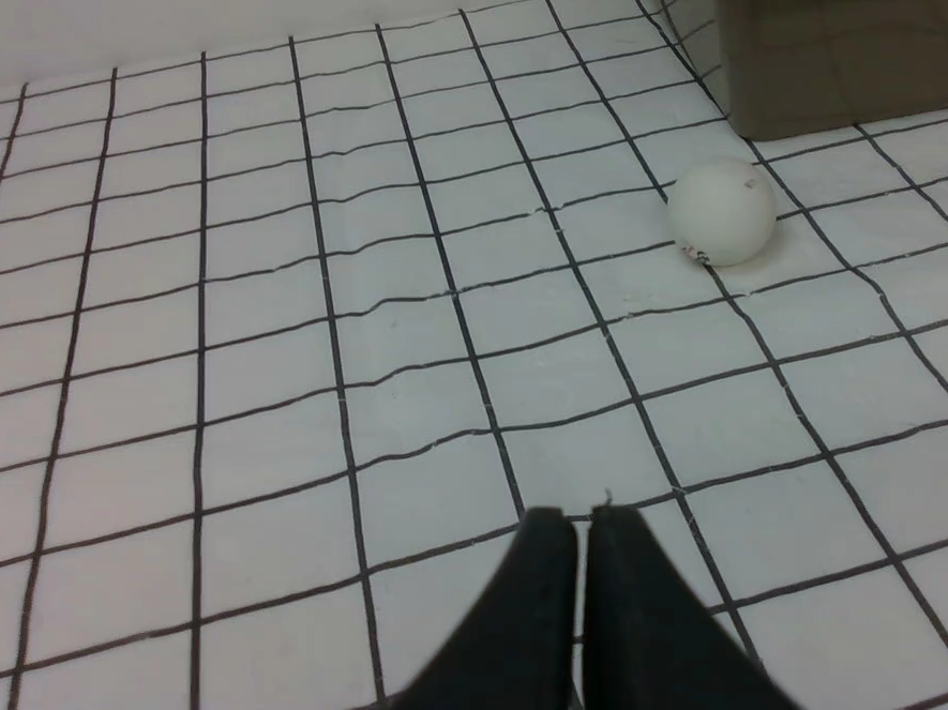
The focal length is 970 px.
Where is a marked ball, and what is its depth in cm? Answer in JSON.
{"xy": [721, 210], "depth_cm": 35.6}
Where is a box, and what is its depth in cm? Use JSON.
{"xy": [941, 56], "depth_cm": 40.8}
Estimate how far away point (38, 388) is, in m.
0.354
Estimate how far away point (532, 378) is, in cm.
33.8
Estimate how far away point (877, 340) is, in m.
0.340
